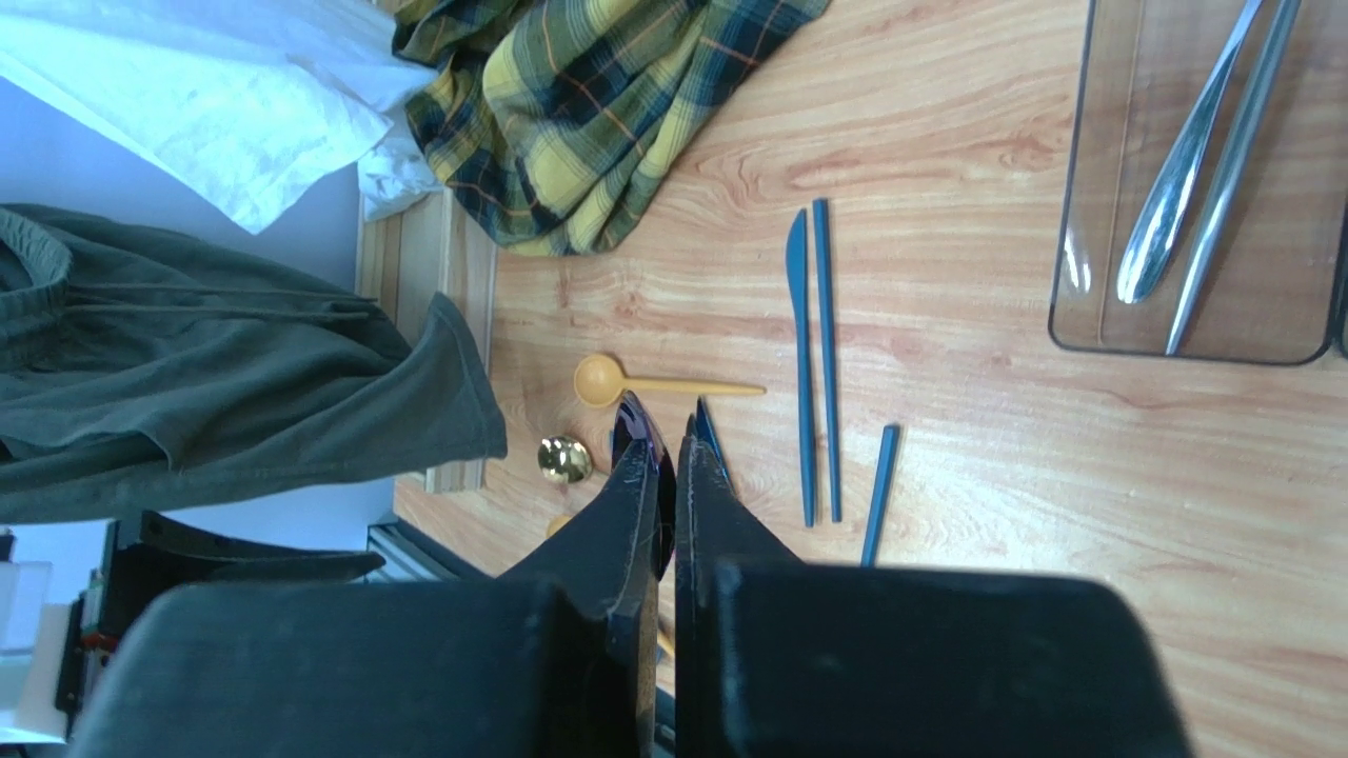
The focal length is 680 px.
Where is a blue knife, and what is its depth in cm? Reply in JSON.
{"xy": [797, 259], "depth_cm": 41.2}
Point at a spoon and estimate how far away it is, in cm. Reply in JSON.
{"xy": [601, 380], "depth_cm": 53.1}
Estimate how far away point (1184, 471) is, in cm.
27.4
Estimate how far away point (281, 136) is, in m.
0.482
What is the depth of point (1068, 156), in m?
0.308
